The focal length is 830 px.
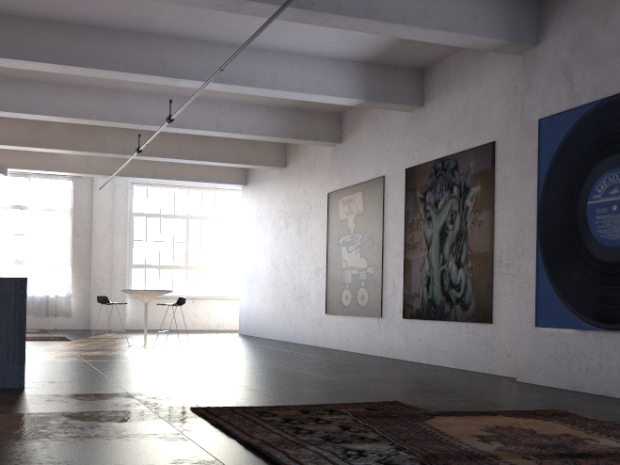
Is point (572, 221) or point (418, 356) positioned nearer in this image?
point (572, 221)

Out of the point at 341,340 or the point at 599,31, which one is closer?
the point at 599,31

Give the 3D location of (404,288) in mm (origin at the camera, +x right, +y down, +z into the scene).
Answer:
(1325, 789, 11672)

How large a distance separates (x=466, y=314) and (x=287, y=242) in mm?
6953

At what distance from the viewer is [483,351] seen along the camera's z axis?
968 cm

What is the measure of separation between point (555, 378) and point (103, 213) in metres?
15.1

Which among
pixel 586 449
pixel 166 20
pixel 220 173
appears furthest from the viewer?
pixel 220 173

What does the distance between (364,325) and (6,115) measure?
6215mm

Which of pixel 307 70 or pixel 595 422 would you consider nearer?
pixel 595 422

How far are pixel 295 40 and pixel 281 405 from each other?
544 cm

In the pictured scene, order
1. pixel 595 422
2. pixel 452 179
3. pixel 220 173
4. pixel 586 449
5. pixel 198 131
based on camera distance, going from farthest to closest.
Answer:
pixel 220 173, pixel 198 131, pixel 452 179, pixel 595 422, pixel 586 449

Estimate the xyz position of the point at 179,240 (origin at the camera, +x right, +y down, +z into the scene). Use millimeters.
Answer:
(-3425, 220, 21952)

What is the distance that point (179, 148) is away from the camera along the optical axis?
52.9 ft

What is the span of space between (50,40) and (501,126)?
17.3 feet

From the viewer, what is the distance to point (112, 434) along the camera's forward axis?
483 centimetres

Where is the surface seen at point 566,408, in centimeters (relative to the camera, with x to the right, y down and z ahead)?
(200, 137, 636)

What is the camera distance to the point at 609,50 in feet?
25.0

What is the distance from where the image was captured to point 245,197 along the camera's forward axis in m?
19.6

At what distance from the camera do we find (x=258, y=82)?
10.6m

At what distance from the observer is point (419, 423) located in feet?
17.2

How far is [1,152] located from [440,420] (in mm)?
14614

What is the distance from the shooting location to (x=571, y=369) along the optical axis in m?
7.81

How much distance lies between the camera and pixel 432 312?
35.7 feet
